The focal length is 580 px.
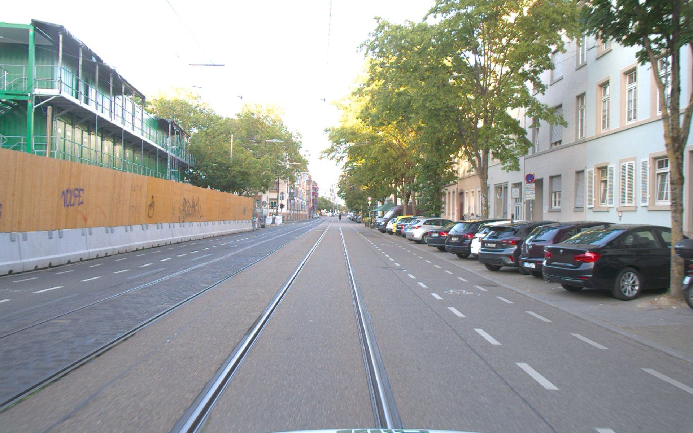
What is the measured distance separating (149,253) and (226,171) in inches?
1611

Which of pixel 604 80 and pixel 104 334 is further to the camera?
pixel 604 80

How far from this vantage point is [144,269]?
1693 cm

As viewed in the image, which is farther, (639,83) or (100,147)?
(100,147)

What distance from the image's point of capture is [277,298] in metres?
10.9

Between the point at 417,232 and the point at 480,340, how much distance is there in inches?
1058

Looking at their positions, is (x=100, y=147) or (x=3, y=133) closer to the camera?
(x=3, y=133)

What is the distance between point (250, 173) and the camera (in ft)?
208

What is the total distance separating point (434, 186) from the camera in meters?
37.6

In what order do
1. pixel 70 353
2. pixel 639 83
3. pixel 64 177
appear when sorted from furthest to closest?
pixel 639 83 > pixel 64 177 > pixel 70 353

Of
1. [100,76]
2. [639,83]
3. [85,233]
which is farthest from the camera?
[100,76]

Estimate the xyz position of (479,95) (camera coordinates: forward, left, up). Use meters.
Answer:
(26.22, -5.73, 5.02)

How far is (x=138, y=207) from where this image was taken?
24282mm

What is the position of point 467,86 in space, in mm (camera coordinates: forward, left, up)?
(25684, -5106, 5336)

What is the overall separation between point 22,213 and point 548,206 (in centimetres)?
2392

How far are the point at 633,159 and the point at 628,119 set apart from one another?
176 cm

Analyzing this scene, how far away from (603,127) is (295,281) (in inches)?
665

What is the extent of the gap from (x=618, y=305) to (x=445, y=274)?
649 cm

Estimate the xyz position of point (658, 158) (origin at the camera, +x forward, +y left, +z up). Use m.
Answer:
(20.10, -10.58, 1.79)

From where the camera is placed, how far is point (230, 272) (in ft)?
51.9

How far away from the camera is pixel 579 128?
2670cm

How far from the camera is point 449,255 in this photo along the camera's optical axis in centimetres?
2490

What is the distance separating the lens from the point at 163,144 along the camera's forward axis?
167 ft
